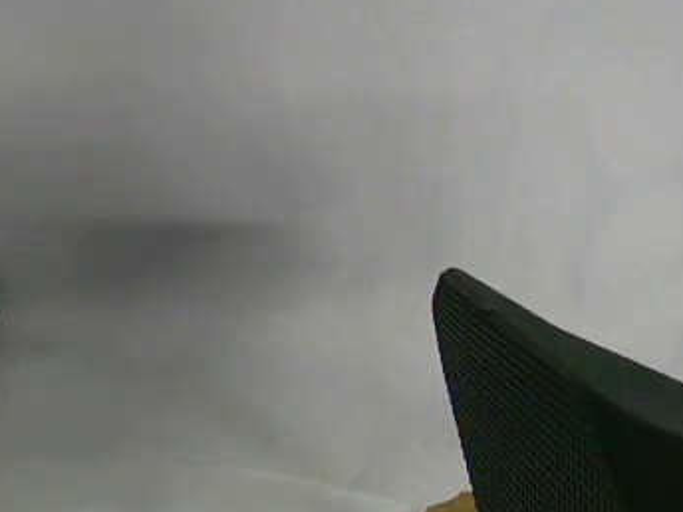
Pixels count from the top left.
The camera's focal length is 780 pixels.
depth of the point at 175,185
Roughly 15.6 cm.
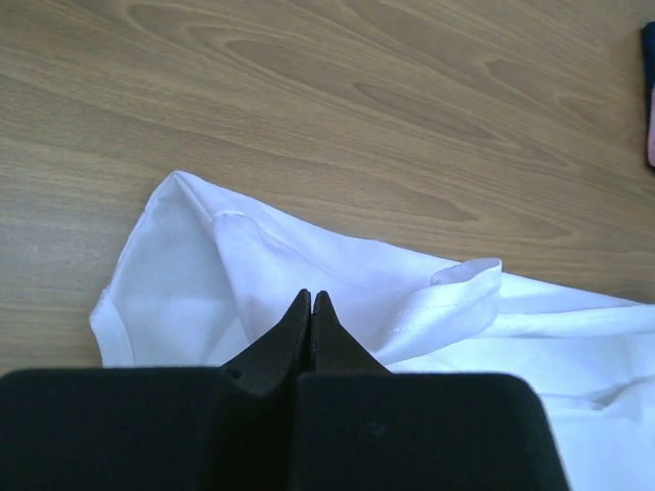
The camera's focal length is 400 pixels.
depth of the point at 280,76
Roughly 27.0 cm.
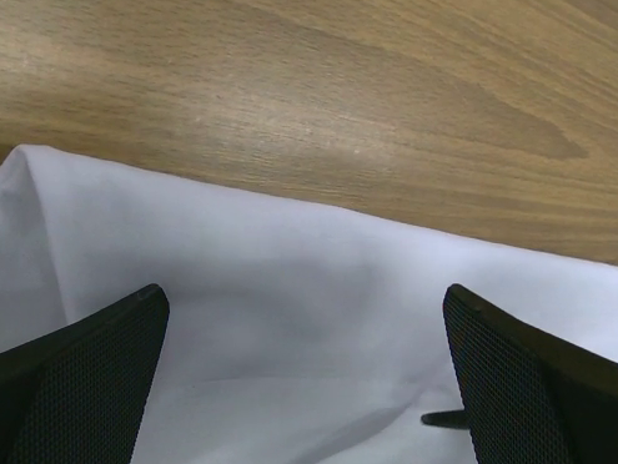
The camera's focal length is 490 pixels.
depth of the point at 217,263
Roughly 15.7 cm.
